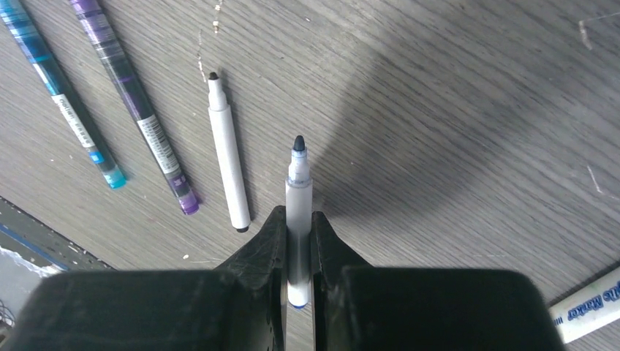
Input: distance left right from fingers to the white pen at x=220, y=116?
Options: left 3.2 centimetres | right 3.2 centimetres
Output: left 3.2 centimetres
